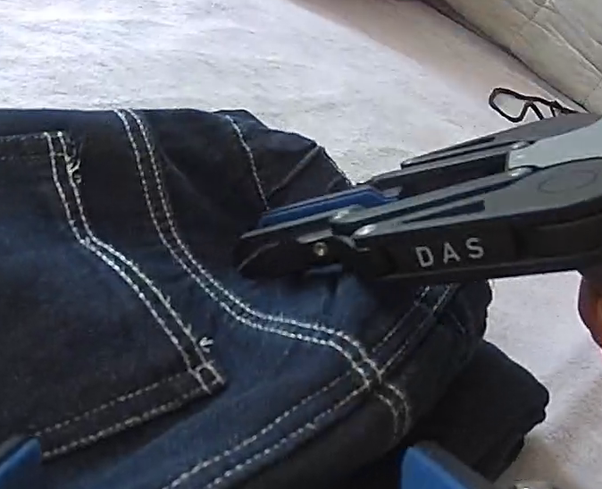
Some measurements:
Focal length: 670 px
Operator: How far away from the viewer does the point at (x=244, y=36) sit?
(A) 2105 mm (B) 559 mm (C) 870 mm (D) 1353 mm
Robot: B
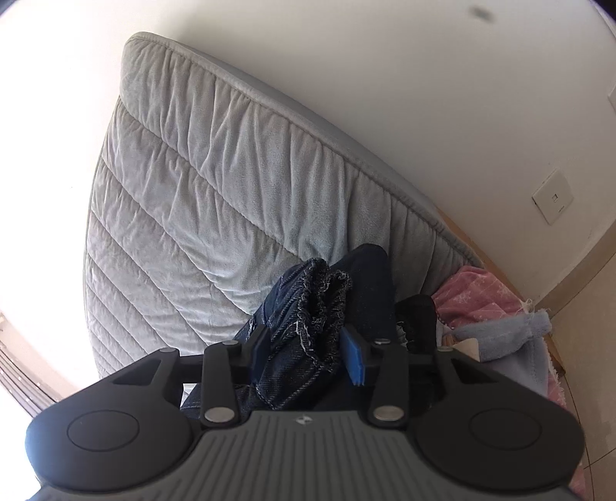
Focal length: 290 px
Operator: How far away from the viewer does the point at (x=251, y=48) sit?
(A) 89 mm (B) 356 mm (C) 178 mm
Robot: B
